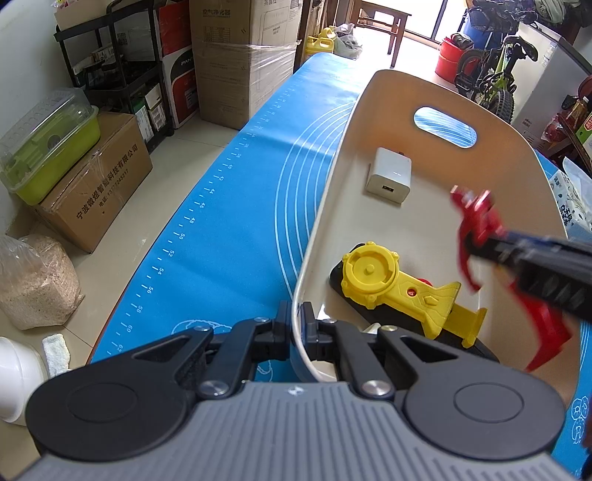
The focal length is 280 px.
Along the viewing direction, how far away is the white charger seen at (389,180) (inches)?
around 10.9 inches
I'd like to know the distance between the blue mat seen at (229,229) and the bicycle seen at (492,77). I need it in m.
around 1.112 metres
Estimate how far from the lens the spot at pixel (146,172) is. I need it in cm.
around 84.6 centimetres
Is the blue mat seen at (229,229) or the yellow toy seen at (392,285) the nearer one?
the yellow toy
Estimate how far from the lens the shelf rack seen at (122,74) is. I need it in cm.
around 61.4 centimetres
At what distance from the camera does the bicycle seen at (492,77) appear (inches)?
around 28.2 inches
